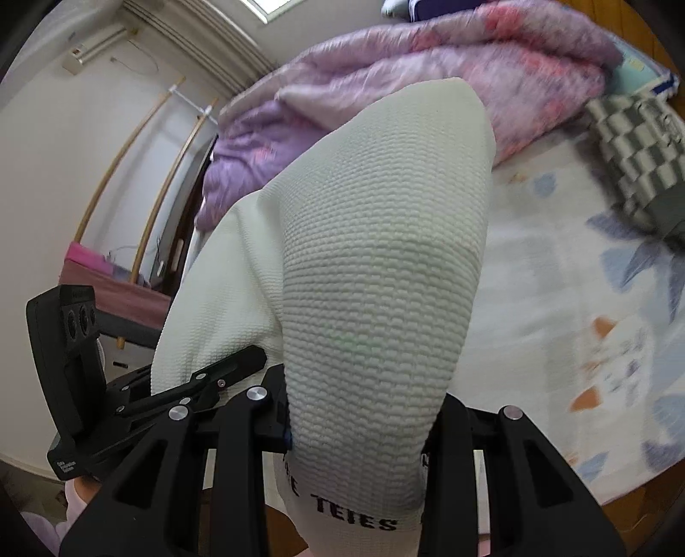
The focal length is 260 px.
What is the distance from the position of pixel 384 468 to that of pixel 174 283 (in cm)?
198.1

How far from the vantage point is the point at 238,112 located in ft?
3.478

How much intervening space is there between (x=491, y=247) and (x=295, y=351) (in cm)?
45.7

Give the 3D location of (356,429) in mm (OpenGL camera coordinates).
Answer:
(4, -41, -64)

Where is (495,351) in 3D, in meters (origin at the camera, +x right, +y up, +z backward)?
(0.242, -0.114, -0.357)

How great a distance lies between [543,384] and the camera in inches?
12.12

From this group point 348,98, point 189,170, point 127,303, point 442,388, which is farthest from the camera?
point 189,170

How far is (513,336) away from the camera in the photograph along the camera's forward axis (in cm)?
34.8

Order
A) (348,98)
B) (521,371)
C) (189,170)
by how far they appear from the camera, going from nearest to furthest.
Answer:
(521,371) → (348,98) → (189,170)

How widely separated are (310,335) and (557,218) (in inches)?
21.01

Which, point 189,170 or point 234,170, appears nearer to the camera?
point 234,170

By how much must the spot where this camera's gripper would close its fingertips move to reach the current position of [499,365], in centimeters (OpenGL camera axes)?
(24.5, -10.0, -21.8)

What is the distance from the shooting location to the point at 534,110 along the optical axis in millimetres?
368

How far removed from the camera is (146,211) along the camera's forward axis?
1779 millimetres

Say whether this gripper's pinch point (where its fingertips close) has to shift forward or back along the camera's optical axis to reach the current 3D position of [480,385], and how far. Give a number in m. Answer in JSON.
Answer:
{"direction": "forward", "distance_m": 0.227}

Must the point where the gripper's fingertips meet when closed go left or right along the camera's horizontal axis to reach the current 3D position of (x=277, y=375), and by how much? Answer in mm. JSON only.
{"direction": "left", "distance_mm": 25}

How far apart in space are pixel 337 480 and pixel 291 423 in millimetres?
24

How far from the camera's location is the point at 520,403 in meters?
0.310

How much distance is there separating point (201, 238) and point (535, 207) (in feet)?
3.828

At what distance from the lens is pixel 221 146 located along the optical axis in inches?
41.25

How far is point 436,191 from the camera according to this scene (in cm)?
7.1

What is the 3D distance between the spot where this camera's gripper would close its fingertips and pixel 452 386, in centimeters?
33.7

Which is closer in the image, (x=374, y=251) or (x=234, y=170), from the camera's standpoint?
(x=374, y=251)

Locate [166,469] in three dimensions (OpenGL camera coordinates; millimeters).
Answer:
(-42, -45, -40)

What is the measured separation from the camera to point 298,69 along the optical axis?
3.136 feet

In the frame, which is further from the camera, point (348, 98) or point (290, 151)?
point (290, 151)

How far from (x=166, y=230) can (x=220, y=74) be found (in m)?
2.227
